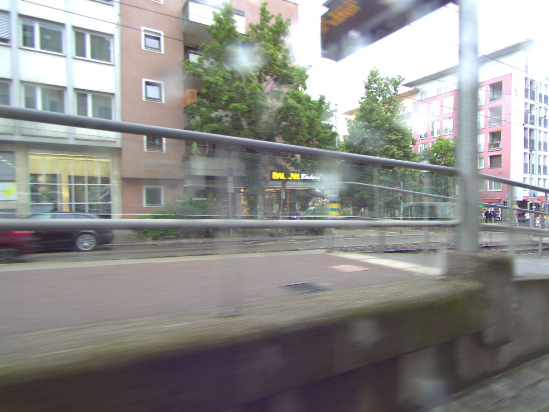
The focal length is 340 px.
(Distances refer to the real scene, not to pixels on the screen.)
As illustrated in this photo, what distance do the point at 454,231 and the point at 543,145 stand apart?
2173 inches

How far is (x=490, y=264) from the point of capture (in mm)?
2661

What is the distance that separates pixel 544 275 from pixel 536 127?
2083 inches

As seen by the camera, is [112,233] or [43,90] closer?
[43,90]

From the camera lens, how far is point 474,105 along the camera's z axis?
2836 millimetres

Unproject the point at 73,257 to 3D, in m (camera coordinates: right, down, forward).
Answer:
(-5.12, 1.26, 8.51)

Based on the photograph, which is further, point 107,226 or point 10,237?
point 107,226

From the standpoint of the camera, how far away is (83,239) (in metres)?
12.1

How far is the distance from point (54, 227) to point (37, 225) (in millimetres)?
403

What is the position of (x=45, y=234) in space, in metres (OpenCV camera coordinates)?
(-6.19, 0.75, 9.01)

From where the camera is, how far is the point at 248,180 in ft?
61.3

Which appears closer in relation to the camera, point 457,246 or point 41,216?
point 41,216

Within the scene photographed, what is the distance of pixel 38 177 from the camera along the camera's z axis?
135 centimetres

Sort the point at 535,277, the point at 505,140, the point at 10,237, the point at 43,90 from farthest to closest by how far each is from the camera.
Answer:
1. the point at 505,140
2. the point at 10,237
3. the point at 535,277
4. the point at 43,90

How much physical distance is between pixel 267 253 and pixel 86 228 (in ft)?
34.6

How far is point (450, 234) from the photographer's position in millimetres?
2828

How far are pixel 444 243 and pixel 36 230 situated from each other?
9905 mm

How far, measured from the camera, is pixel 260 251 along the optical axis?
4.01 m

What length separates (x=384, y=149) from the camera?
95.0ft

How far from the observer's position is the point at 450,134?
2.83 metres

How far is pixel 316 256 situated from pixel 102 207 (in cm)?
273

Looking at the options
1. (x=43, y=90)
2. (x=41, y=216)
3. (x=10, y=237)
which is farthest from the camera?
(x=10, y=237)

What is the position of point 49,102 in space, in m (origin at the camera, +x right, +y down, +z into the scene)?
(-0.94, -0.41, 1.39)
